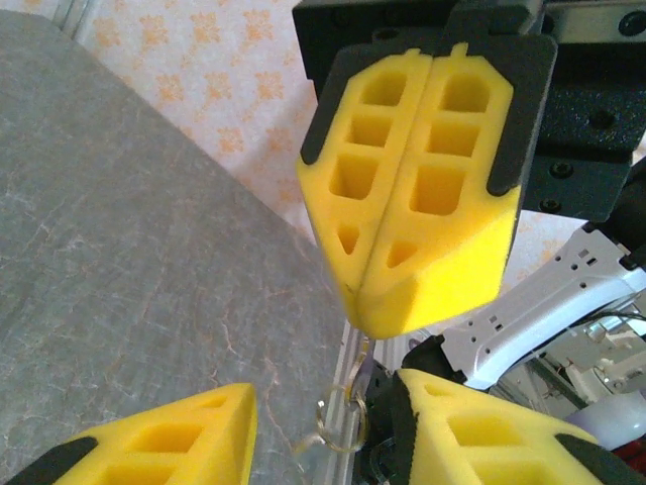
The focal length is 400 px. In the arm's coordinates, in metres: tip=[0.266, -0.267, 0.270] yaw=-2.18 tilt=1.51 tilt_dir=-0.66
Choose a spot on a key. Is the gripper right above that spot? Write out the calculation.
Key: at (338, 414)
Spot straight below the gripper: (323, 390)
Gap right in the image ≈ 0.229 m
Gap up in the image ≈ 0.243 m (measured in the arm's xy plane; from this camera angle, the point appears below the landing spot)
Image right, in the arm's axes = (cos(yaw), sin(yaw)) = (cos(-2.18), sin(-2.18)) = (-0.572, -0.820)
Image up, in the arm's axes = (-sin(yaw), cos(yaw)) = (0.820, -0.572)
Move = gap right * image right + gap up * image up = 0.229 * (-0.572, -0.820) + 0.243 * (0.820, -0.572) = (0.068, -0.327) m
Goal = tip + move = (0.266, -0.267) + (0.068, -0.327) = (0.334, -0.594) m
Distance to move = sqrt(0.068^2 + (-0.327)^2) = 0.334 m
Lined up (within 0.02 m)? 0.334 >= 0.02, so no
